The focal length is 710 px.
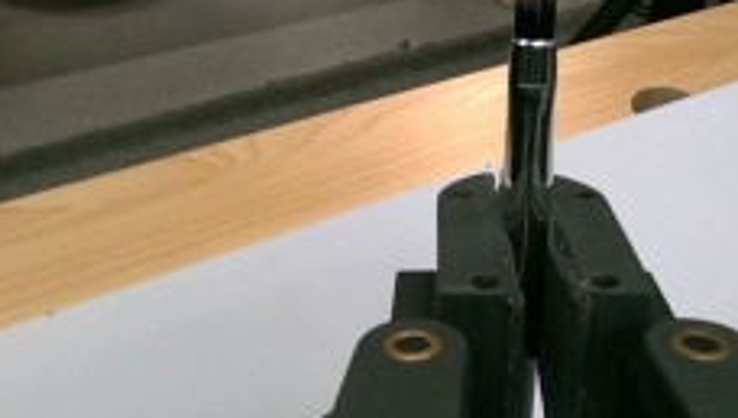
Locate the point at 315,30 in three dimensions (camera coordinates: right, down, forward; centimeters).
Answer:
(-11.6, -40.4, 160.3)

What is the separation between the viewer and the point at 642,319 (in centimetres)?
7.7

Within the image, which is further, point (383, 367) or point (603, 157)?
point (603, 157)

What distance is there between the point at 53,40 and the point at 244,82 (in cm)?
44.6

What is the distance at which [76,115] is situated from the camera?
1.393 metres

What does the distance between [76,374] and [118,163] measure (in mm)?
1090

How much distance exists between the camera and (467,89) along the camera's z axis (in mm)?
423

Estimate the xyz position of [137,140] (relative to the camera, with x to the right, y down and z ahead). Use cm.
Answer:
(-41.9, -12.6, 133.6)

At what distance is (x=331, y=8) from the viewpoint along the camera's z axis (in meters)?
1.672

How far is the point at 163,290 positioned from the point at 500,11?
4.987ft

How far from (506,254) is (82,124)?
1407mm

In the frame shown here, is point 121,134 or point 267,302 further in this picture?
point 121,134

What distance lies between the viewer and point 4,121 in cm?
138.1

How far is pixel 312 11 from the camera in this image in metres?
1.663

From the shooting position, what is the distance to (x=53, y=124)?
1.373 meters

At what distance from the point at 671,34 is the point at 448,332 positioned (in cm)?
47.2

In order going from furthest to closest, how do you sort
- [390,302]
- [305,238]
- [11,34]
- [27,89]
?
[11,34]
[27,89]
[305,238]
[390,302]

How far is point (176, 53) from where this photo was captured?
5.043ft

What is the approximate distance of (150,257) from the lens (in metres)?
0.332

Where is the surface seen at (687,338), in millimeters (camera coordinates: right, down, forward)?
(33, 13, 70)

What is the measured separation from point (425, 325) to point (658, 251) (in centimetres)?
26.3

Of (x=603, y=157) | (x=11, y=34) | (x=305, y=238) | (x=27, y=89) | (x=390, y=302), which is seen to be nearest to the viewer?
(x=390, y=302)

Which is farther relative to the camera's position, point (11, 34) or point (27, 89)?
point (11, 34)
